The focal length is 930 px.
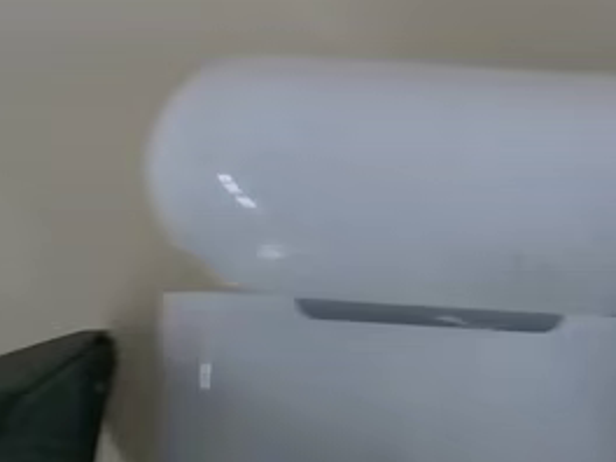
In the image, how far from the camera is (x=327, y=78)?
0.264ft

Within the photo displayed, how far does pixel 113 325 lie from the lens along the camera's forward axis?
0.332 ft

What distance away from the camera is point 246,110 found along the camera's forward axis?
7.7 cm

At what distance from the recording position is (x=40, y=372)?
8.0 cm

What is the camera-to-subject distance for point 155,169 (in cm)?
8.0

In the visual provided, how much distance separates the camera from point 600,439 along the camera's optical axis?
0.082 m

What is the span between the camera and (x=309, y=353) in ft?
0.274

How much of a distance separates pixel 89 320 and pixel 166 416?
0.058ft

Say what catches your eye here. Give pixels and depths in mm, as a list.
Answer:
- case (421,449): 82 mm

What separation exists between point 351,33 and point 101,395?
0.047 metres

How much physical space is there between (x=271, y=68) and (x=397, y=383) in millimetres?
30

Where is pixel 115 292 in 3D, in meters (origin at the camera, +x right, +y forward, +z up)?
(-0.021, 0.101, -0.007)

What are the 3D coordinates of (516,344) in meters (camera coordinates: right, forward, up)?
(0.019, 0.082, -0.010)

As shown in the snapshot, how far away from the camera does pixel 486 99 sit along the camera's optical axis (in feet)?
0.255

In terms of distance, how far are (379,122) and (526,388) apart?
0.027 meters
